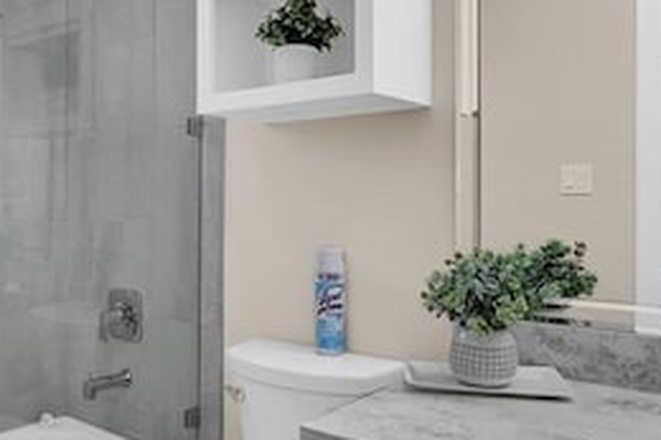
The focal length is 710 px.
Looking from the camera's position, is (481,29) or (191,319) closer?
(481,29)

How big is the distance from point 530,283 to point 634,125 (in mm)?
343

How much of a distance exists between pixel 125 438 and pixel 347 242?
0.83 m

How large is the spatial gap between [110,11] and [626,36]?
1271 millimetres

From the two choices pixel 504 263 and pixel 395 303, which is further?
pixel 395 303

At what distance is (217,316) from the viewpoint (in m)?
1.99

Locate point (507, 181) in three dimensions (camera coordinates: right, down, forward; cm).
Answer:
(35, -8, 149)

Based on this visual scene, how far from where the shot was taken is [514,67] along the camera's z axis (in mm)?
1480

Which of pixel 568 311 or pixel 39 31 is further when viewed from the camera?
pixel 39 31

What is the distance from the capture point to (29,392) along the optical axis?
1.78 metres

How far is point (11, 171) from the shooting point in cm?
171

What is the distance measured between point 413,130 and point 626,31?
0.46 m

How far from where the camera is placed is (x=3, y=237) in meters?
1.70

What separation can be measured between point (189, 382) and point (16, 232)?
0.66 m

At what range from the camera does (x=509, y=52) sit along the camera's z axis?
149cm

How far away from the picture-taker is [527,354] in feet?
4.74

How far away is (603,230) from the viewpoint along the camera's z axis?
141cm

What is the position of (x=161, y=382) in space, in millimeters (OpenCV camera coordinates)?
(-485, 457, 1986)

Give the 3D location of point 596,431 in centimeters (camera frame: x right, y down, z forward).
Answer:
(38, 31, 111)

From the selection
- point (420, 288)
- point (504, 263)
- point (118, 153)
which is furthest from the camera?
point (118, 153)

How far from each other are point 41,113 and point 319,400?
3.26 ft

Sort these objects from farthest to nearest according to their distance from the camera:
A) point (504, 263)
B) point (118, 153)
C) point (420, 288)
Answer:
point (118, 153)
point (420, 288)
point (504, 263)

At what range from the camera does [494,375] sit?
1282mm
